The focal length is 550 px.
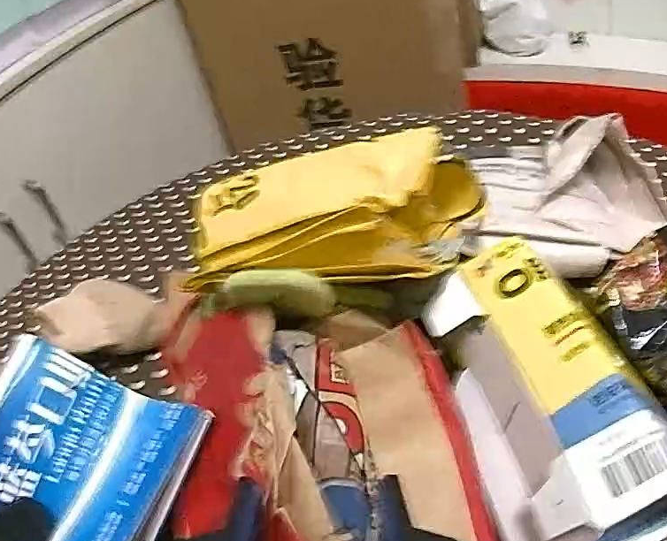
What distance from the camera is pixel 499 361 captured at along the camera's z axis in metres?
0.148

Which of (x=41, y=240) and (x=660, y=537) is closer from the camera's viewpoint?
(x=660, y=537)

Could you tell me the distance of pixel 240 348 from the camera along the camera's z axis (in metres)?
0.156

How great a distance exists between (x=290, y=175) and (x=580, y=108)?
47.92 inches

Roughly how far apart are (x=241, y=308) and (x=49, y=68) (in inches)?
28.11

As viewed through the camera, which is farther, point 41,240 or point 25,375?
point 41,240

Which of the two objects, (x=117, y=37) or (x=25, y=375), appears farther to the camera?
(x=117, y=37)

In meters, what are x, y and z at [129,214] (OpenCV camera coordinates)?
(-0.133, -0.040, 0.341)

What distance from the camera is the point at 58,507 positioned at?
14.9 centimetres

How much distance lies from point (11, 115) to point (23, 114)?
0.021 metres

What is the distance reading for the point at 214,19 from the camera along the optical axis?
3.036 ft

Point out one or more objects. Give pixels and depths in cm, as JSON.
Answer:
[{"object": "red bag", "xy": [316, 484], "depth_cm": 10.5}]

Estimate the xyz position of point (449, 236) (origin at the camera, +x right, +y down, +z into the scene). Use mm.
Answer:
(38, -12, 176)

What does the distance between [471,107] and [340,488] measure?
1.276 metres

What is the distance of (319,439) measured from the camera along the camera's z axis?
0.389 ft

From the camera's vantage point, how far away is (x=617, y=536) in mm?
131

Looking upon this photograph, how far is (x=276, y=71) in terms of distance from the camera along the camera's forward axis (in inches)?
38.39

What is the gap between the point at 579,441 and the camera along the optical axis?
11.5 cm
